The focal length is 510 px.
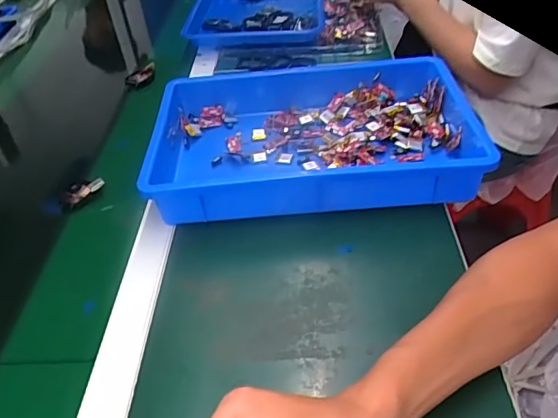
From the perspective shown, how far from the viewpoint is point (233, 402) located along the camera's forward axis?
0.32m

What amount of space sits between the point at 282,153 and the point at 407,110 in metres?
0.17

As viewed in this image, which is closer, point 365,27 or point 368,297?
point 368,297

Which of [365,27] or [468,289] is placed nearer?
[468,289]

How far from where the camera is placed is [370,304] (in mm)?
467

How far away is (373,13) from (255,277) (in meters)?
0.63

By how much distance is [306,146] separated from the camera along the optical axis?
650 millimetres

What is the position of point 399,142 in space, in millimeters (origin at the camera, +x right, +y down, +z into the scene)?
(149, -83, 630)

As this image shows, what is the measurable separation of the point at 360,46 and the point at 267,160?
1.107 feet

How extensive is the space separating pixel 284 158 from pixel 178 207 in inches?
6.25

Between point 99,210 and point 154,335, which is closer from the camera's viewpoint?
point 154,335

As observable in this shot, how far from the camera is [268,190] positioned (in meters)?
0.53

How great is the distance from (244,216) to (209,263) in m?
0.07

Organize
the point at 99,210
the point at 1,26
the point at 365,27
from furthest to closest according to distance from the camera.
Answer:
the point at 1,26
the point at 365,27
the point at 99,210

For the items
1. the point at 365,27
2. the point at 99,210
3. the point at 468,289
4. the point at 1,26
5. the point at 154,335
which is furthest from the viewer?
the point at 1,26

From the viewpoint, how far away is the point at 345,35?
872mm

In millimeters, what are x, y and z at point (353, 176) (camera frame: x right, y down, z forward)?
(75, -33, 517)

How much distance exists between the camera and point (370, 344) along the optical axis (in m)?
0.43

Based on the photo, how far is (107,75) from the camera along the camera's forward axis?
2.01 meters

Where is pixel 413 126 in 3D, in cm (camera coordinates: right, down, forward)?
(17.0, -10.5, 64.4)

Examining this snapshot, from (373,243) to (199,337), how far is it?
0.20 m

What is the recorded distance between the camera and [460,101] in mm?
635

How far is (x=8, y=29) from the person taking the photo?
1061mm
